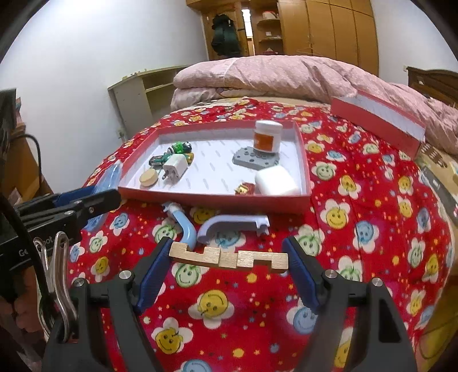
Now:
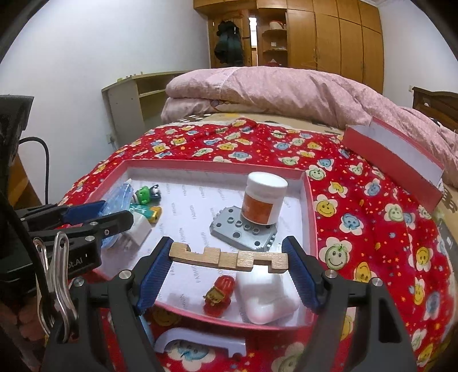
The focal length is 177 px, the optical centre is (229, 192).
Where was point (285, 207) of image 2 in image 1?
[283, 146]
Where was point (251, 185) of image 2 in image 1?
[258, 126]
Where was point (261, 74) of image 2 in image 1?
[259, 62]
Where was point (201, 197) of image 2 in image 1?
[222, 145]
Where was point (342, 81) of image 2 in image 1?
[332, 63]
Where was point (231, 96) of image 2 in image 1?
[233, 82]
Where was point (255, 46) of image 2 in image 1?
[250, 36]
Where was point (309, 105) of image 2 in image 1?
[303, 86]
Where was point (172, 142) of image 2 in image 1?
[189, 119]
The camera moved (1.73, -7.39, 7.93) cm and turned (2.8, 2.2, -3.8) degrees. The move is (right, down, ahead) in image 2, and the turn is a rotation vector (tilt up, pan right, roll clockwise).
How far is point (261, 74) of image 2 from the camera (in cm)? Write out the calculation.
In image 1: (259, 62)
Lens distortion: too large to triangulate
Depth by eye ≈ 63.3 cm
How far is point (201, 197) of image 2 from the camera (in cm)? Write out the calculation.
In image 1: (222, 145)
Lens distortion: small
With the camera's turn undone = (222, 145) rotated by (-2.8, -2.2, 3.8) degrees = (218, 153)
Shift in y = 153 − 197 = -44 px
Pixels from centre = 153 − 192 = -39 px
Depth = (focal length × move down − pixels from centre × move ahead) ÷ shift = (177 × (-7.39) − (-39) × 7.93) ÷ (-44) = (-1308.03 − (-309.27)) ÷ (-44) = -998.76 ÷ (-44) = 22.7 cm
